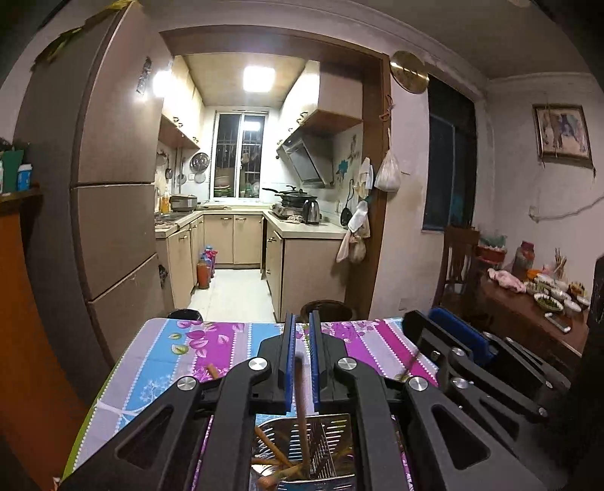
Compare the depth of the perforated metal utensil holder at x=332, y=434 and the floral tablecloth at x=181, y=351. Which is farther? the floral tablecloth
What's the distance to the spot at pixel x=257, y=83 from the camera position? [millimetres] 2097 millimetres
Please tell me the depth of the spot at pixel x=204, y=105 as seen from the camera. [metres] 2.602 metres
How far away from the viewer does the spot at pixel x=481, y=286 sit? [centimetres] 92.4 centimetres
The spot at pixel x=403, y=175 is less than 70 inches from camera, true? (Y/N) Y
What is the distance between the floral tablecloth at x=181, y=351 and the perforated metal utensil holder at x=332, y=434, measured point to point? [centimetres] 38.3 centimetres
